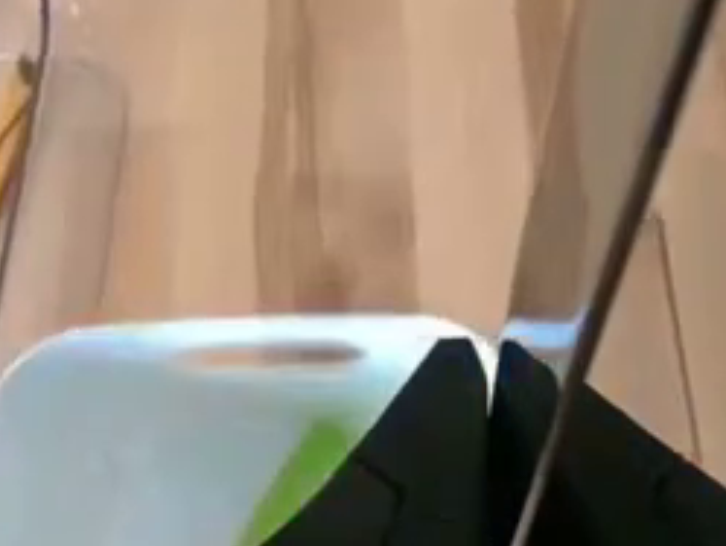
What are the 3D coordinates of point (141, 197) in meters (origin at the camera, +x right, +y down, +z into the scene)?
(-0.083, -0.029, 0.359)

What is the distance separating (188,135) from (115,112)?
33 mm

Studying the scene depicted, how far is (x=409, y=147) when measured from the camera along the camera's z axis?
13.86 inches

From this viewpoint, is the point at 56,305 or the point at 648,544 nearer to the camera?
the point at 648,544

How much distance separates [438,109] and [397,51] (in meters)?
0.031

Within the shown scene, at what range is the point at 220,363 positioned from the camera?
10.62 inches

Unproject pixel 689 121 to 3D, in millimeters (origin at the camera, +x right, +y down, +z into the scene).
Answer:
(121, -56, 342)

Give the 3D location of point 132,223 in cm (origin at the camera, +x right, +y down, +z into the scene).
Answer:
(-8.5, -1.9, 35.5)

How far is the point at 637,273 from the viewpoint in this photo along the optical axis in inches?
12.72

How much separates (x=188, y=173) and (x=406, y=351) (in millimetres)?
144

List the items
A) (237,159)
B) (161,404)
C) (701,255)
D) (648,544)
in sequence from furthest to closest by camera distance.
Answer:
(237,159) → (701,255) → (161,404) → (648,544)

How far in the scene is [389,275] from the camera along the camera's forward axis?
335mm

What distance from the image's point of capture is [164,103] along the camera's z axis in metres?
0.373

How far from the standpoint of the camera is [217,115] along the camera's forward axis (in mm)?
367

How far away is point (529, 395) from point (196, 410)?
0.220 meters

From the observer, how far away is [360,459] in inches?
3.03

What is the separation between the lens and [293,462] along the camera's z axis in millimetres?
303

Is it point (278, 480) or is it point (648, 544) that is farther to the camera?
point (278, 480)

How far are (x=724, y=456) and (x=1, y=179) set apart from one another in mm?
279

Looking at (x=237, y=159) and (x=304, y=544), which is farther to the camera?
(x=237, y=159)

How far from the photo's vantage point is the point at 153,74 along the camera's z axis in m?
0.378

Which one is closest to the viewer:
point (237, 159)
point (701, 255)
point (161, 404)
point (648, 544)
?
point (648, 544)

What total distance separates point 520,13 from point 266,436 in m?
0.190
